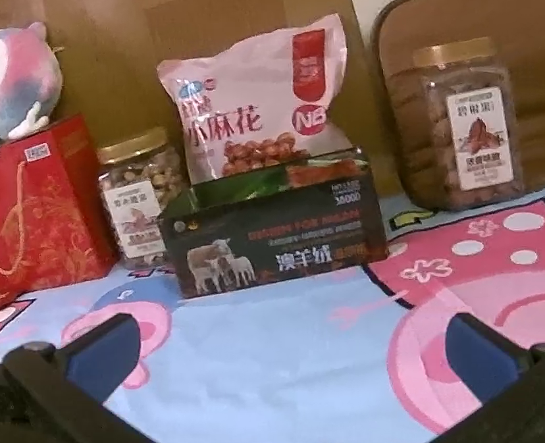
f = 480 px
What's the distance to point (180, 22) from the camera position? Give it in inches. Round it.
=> Depth: 23 in.
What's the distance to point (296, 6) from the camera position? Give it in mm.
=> I'd estimate 570 mm.
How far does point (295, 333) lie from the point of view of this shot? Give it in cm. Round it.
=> Roughly 36 cm from the viewpoint.
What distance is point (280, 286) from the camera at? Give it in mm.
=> About 437 mm from the camera.
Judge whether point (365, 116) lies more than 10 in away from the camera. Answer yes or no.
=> Yes
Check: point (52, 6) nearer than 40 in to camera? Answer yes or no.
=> Yes
